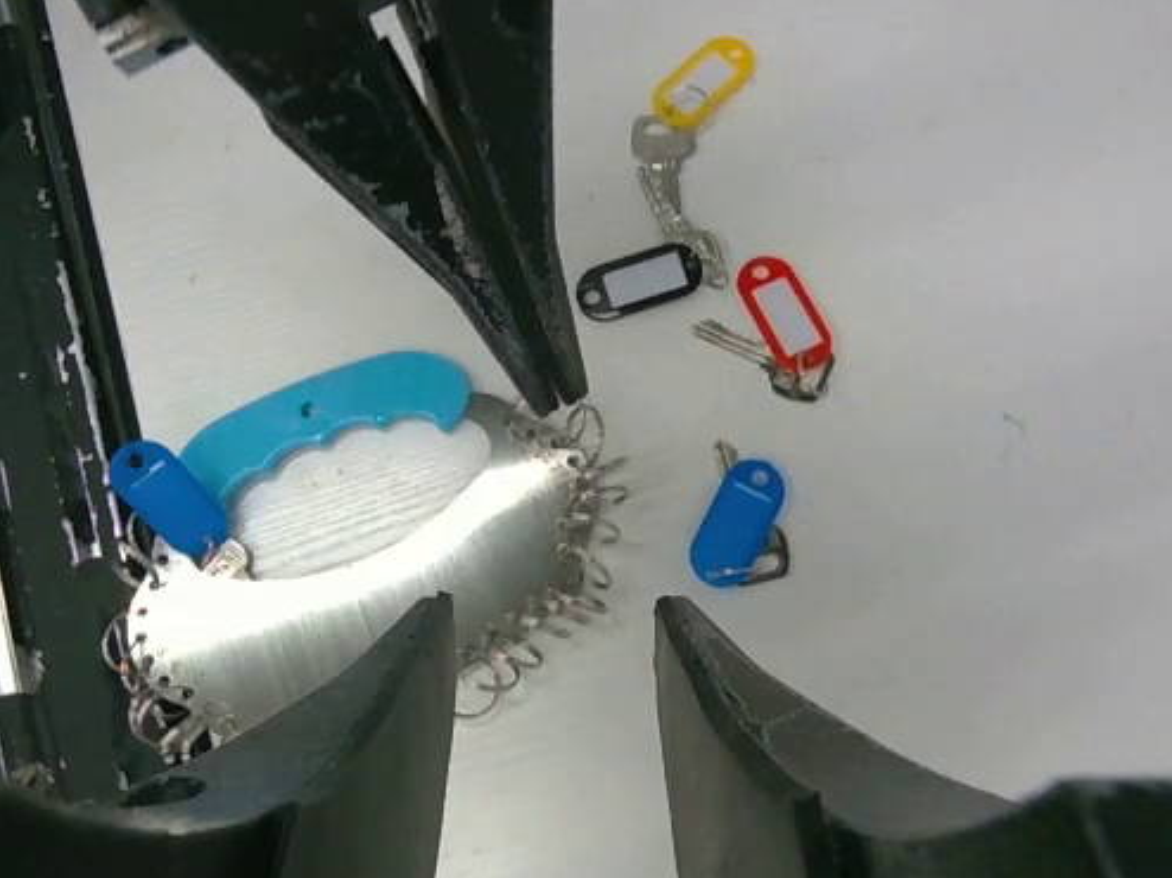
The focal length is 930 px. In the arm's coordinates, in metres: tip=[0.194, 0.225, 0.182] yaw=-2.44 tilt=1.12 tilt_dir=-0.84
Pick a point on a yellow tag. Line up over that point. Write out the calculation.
Yellow tag: pixel (722, 65)
Going straight down, the gripper lands at: (588, 672)
Offset right in the picture ≈ 0.054 m
Offset up in the picture ≈ 0.236 m
Picture right, in the arm's axes = (cos(yaw), sin(yaw)) = (cos(-2.44), sin(-2.44)) = (-0.764, -0.645)
Picture up, in the arm's axes = (-sin(yaw), cos(yaw)) = (0.645, -0.764)
Move = offset right × picture right + offset up × picture up = 0.054 × (-0.764, -0.645) + 0.236 × (0.645, -0.764) = (0.111, -0.215) m
Target = tip + move = (0.194, 0.225) + (0.111, -0.215) = (0.305, 0.010) m
Distance to move = √(0.111² + (-0.215)²) = 0.242 m
Lined up to begin with (within 0.02 m)? 0.242 ≥ 0.02, so no
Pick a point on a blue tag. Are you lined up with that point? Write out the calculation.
Blue tag: pixel (739, 523)
Going straight down, the gripper lands at: (588, 672)
Offset right in the picture ≈ 0.053 m
Offset up in the picture ≈ 0.050 m
Picture right, in the arm's axes = (cos(yaw), sin(yaw)) = (cos(-2.44), sin(-2.44)) = (-0.764, -0.645)
Picture up, in the arm's axes = (-sin(yaw), cos(yaw)) = (0.645, -0.764)
Move = offset right × picture right + offset up × picture up = 0.053 × (-0.764, -0.645) + 0.050 × (0.645, -0.764) = (-0.008, -0.072) m
Target = tip + move = (0.194, 0.225) + (-0.008, -0.072) = (0.186, 0.153) m
Distance to move = √((-0.008)² + (-0.072)²) = 0.072 m
Lined up (within 0.02 m)? 0.072 ≥ 0.02, so no
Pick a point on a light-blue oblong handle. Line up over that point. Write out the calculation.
Light-blue oblong handle: pixel (402, 385)
Going straight down, the gripper lands at: (588, 672)
Offset right in the picture ≈ -0.068 m
Offset up in the picture ≈ 0.104 m
Picture right, in the arm's axes = (cos(yaw), sin(yaw)) = (cos(-2.44), sin(-2.44)) = (-0.764, -0.645)
Picture up, in the arm's axes = (-sin(yaw), cos(yaw)) = (0.645, -0.764)
Move = offset right × picture right + offset up × picture up = -0.068 × (-0.764, -0.645) + 0.104 × (0.645, -0.764) = (0.119, -0.036) m
Target = tip + move = (0.194, 0.225) + (0.119, -0.036) = (0.313, 0.189) m
Distance to move = √(0.119² + (-0.036)²) = 0.124 m
Lined up to begin with (within 0.02 m)? 0.124 ≥ 0.02, so no
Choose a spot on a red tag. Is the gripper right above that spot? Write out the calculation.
Red tag: pixel (774, 297)
Going straight down, the gripper lands at: (588, 672)
Offset right in the picture ≈ 0.070 m
Offset up in the picture ≈ 0.135 m
Picture right, in the arm's axes = (cos(yaw), sin(yaw)) = (cos(-2.44), sin(-2.44)) = (-0.764, -0.645)
Picture up, in the arm's axes = (-sin(yaw), cos(yaw)) = (0.645, -0.764)
Move = offset right × picture right + offset up × picture up = 0.070 × (-0.764, -0.645) + 0.135 × (0.645, -0.764) = (0.034, -0.148) m
Target = tip + move = (0.194, 0.225) + (0.034, -0.148) = (0.228, 0.077) m
Distance to move = √(0.034² + (-0.148)²) = 0.152 m
Lined up (within 0.02 m)? 0.152 ≥ 0.02, so no
